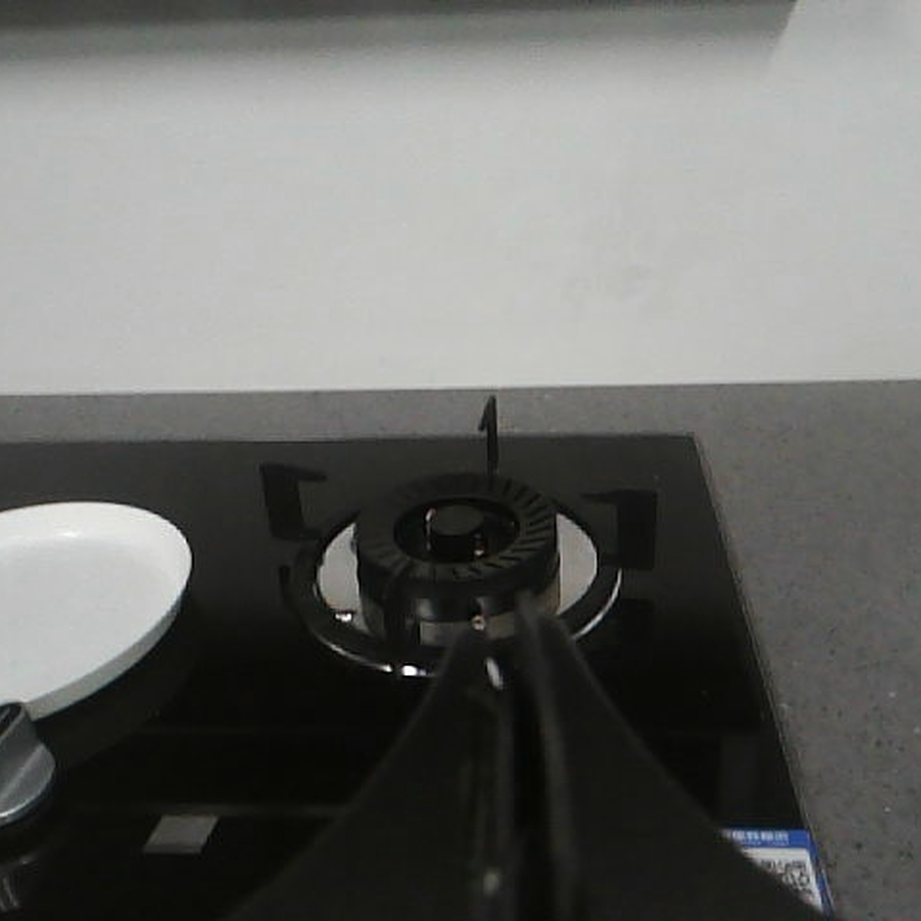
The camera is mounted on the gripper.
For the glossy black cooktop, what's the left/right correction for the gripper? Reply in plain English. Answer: Around 4.9in left.
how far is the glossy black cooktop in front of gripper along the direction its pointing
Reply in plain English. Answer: Close to 9.0in.
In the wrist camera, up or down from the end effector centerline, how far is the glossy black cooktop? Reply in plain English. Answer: Moving 7.9in down aligns it.
